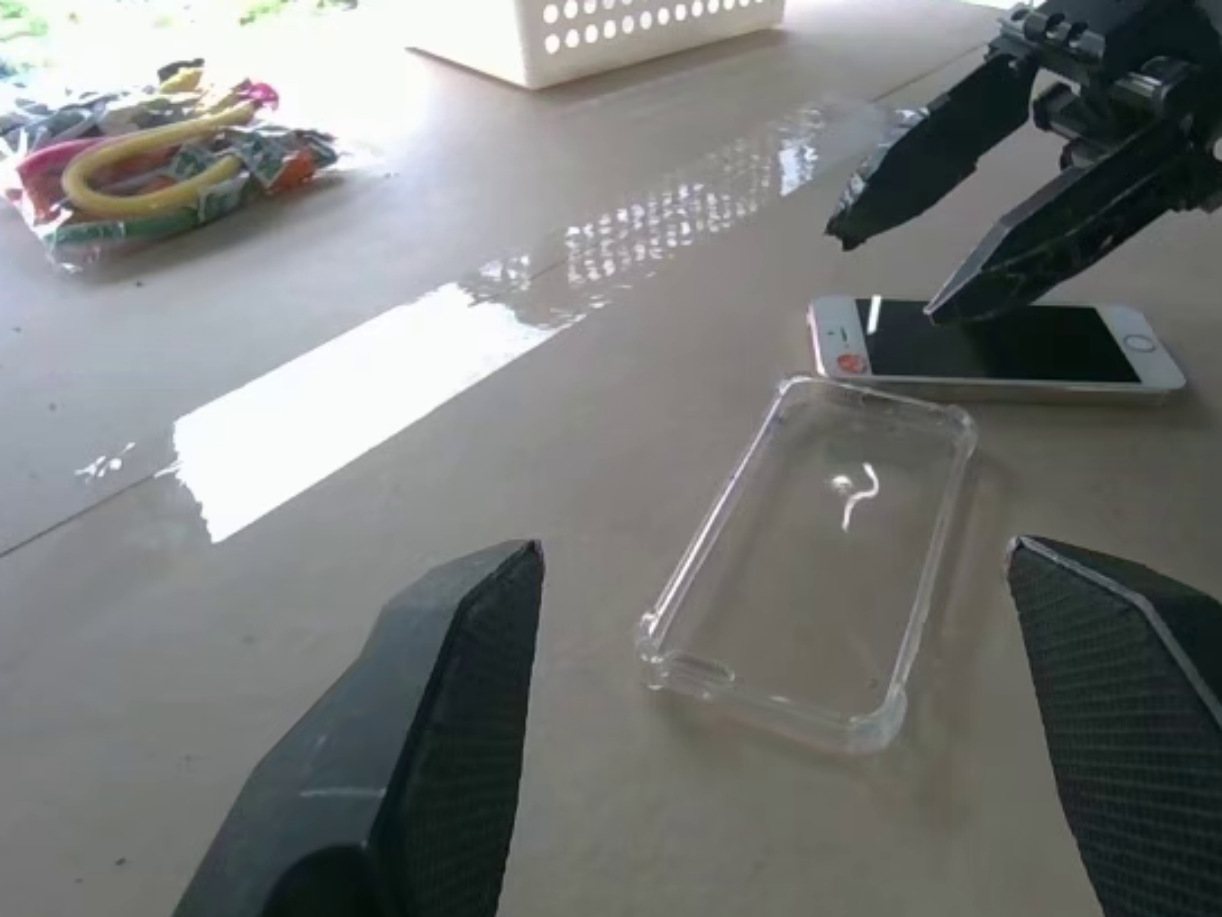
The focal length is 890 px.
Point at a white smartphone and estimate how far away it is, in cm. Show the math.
Pixel: (998, 347)
Endpoints: (813, 342), (1172, 358)
Size in the image = √((1172 − 813)² + (358 − 342)²) = 359 px
Physical size ≈ 11.6 cm
Distance = focal length × physical size / size in the image = 890 × 11.6 / 359 = 28.8 cm
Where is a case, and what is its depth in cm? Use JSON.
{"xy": [818, 560], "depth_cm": 22.5}
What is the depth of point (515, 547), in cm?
9.9
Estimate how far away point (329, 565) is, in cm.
22.0
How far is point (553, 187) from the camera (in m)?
0.394
